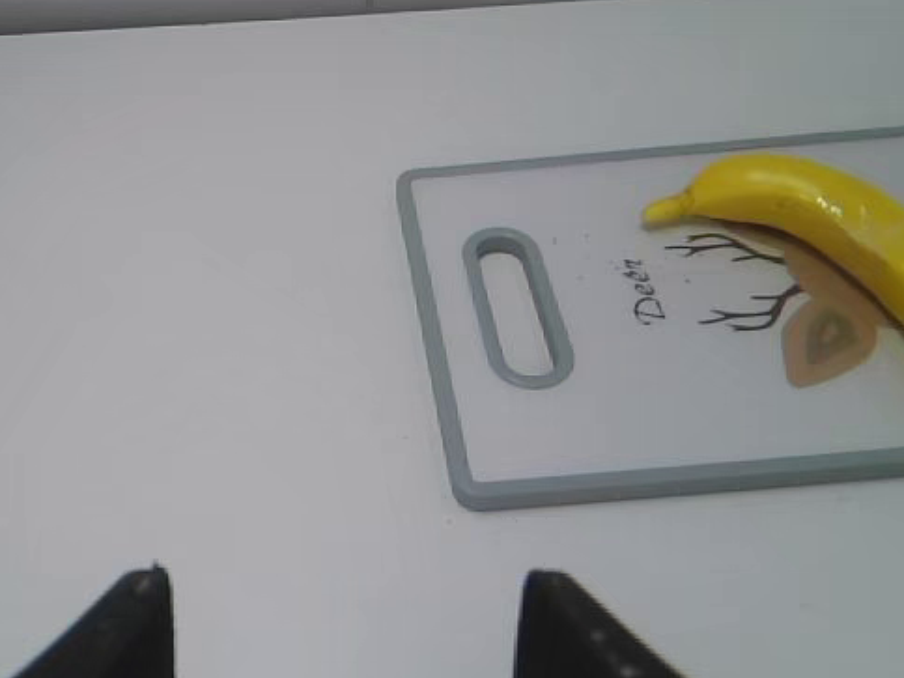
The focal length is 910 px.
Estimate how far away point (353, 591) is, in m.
0.37
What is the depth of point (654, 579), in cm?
36.3
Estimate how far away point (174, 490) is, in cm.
40.1
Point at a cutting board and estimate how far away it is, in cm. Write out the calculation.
Location: (613, 359)
Opposite edges: (425, 342), (874, 304)
Size in pixels = √((874 - 425)² + (342 - 304)²) = 451 px
Real size ≈ 21.3 cm
Distance from the camera = focal length × real size / size in pixels = 910 × 21.3 / 451 = 43.0 cm
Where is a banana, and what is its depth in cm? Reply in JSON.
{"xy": [796, 195], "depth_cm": 45.3}
